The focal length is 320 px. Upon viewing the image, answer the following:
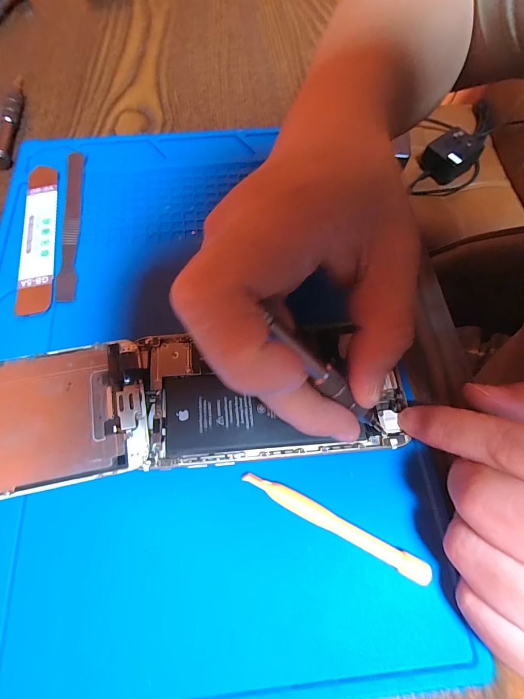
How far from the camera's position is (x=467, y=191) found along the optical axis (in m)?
0.66

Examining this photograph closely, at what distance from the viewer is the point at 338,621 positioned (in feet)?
0.46

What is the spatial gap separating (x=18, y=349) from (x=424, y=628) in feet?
0.74

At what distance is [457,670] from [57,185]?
32.5cm

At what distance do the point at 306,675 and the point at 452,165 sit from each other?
0.78 metres

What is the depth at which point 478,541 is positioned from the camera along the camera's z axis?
0.12 metres

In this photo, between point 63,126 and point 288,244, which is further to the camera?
point 63,126

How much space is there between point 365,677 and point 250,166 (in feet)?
0.91

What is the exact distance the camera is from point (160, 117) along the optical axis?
0.825ft

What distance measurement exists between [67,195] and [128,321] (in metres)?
0.11

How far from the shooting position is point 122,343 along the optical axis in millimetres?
163

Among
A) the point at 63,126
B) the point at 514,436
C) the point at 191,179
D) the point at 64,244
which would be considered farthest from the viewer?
the point at 63,126

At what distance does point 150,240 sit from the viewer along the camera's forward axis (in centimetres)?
19.8

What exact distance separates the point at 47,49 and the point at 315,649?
0.47 meters

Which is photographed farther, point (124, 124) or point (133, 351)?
point (124, 124)

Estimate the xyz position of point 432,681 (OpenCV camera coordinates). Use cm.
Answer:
(6.3, 12.4, 12.6)

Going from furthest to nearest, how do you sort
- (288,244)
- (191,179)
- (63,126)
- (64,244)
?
(63,126), (191,179), (64,244), (288,244)

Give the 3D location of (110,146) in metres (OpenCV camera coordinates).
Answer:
(-0.112, -0.148, 0.229)

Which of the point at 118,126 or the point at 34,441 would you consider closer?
the point at 34,441

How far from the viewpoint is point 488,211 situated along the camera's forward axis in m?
0.67

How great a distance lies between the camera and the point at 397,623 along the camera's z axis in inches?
5.44

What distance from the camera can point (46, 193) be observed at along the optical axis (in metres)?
0.21

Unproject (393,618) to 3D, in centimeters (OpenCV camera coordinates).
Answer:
(5.4, 11.2, 14.0)
